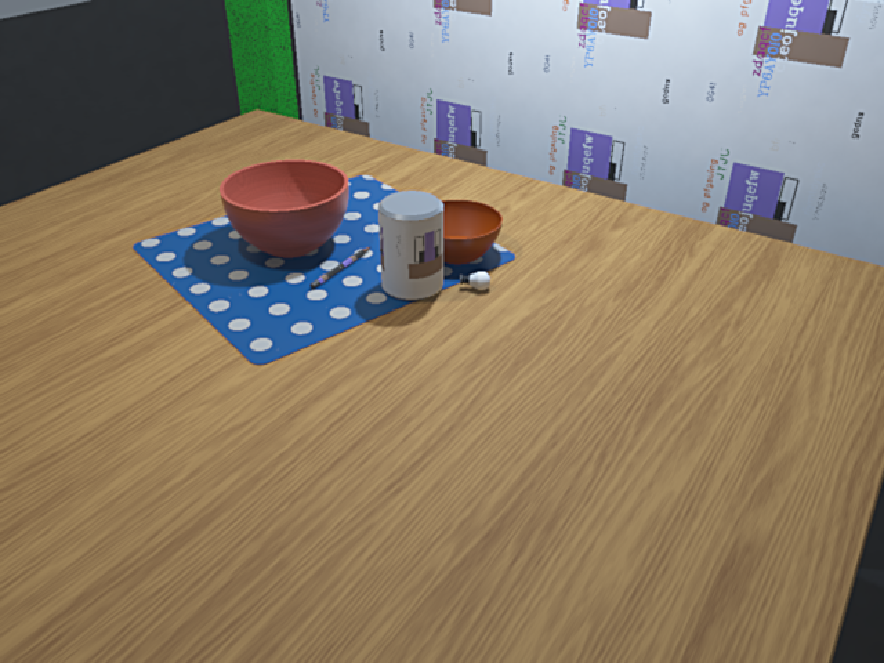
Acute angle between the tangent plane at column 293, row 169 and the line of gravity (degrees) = 3
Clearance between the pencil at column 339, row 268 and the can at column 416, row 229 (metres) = 0.058
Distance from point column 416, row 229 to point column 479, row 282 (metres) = 0.112
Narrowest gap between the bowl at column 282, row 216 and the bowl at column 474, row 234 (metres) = 0.086
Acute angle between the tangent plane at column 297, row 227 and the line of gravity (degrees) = 10
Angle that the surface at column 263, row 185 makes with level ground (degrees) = 77
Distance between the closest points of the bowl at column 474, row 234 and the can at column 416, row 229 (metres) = 0.008
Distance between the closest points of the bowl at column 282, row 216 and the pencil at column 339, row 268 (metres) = 0.037
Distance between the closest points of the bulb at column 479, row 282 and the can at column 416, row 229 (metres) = 0.020
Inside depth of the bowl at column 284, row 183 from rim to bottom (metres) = 0.085
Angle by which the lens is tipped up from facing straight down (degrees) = 56
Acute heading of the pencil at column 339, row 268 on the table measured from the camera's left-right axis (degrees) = 58
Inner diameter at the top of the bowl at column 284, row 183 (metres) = 0.151
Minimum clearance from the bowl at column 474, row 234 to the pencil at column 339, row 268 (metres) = 0.066
